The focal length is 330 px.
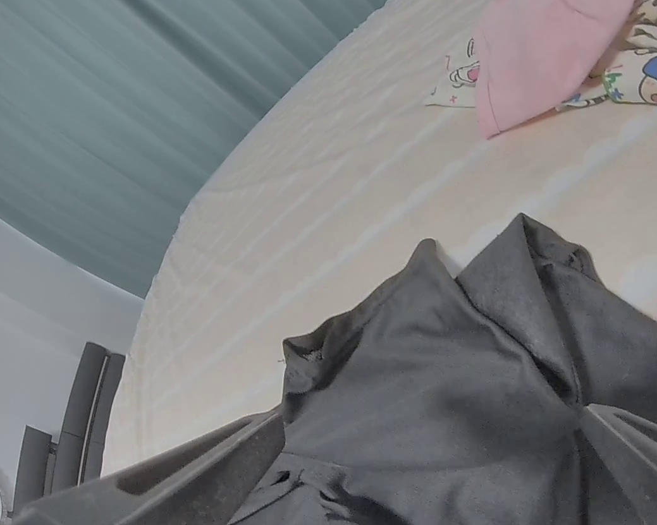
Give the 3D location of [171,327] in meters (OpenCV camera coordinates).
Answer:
(-0.325, 0.130, 0.668)

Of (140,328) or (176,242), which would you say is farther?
(176,242)

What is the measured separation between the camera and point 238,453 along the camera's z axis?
77mm

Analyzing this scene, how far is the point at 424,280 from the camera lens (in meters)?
0.187

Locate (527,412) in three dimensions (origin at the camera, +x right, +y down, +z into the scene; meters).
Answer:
(0.077, 0.063, 0.109)

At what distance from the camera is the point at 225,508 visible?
0.070m

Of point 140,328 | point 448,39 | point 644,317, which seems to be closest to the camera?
point 644,317

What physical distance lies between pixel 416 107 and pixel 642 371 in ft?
1.069

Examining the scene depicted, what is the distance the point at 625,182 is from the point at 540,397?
12.0 centimetres

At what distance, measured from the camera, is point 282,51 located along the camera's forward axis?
1.273m

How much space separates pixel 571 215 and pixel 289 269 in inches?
10.93

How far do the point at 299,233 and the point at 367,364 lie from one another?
220mm

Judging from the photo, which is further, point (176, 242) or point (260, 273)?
point (176, 242)

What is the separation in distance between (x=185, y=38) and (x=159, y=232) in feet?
3.800

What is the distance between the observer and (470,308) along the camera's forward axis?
0.147 metres

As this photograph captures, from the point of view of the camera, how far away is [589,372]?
10.2cm

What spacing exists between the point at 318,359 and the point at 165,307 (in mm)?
703

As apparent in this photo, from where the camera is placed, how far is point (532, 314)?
121 mm

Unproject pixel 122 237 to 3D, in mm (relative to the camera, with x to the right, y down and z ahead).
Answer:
(-1324, -145, 2028)

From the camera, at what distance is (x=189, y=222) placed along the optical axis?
46.41 inches

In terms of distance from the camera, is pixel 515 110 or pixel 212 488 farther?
pixel 515 110

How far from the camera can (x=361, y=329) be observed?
21.8cm

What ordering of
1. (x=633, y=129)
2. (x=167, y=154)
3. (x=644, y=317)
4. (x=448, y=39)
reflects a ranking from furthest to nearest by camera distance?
1. (x=167, y=154)
2. (x=448, y=39)
3. (x=633, y=129)
4. (x=644, y=317)
